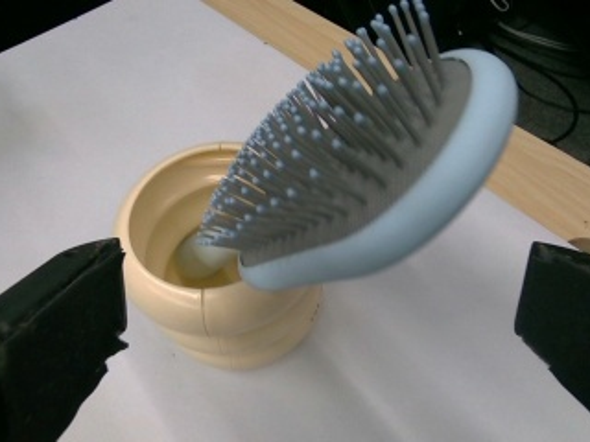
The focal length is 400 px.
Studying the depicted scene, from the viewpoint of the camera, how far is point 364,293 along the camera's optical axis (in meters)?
0.263

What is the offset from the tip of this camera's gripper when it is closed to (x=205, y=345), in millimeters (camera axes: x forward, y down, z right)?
(79, 53, -48)

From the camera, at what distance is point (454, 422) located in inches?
8.72

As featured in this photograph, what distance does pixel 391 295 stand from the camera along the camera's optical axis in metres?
0.262

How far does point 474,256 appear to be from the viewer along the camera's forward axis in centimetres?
27.5

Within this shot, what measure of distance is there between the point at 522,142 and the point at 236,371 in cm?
30.6

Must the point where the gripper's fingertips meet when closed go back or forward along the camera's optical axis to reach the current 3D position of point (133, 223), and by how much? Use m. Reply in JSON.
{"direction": "forward", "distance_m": 0.072}

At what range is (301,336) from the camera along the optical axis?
230 mm

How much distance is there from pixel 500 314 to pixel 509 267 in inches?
1.36

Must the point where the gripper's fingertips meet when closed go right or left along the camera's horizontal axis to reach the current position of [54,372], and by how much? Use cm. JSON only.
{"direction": "left", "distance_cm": 4.2}

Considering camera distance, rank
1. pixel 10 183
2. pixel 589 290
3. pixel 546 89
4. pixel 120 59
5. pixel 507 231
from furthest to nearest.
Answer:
1. pixel 546 89
2. pixel 120 59
3. pixel 10 183
4. pixel 507 231
5. pixel 589 290

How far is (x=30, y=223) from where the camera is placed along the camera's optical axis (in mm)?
303

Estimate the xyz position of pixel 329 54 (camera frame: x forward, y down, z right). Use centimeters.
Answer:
(43.3, -18.0, 3.7)

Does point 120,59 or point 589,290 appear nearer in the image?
point 589,290

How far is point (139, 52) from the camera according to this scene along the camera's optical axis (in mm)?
415

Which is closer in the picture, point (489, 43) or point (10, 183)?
point (10, 183)

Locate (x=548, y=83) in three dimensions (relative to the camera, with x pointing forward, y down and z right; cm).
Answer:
(136.3, -46.0, 84.7)

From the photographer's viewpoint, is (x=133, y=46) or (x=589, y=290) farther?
(x=133, y=46)

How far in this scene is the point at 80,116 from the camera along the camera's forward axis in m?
0.366

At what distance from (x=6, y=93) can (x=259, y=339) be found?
0.386 metres

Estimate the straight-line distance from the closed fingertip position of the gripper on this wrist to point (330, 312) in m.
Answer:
0.155

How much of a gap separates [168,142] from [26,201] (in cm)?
12.3

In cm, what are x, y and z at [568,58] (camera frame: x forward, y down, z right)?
(142.3, -56.9, 95.3)

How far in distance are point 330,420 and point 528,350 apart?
12.4cm

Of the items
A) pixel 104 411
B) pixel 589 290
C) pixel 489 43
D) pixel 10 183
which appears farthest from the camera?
pixel 489 43

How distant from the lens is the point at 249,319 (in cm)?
17.0
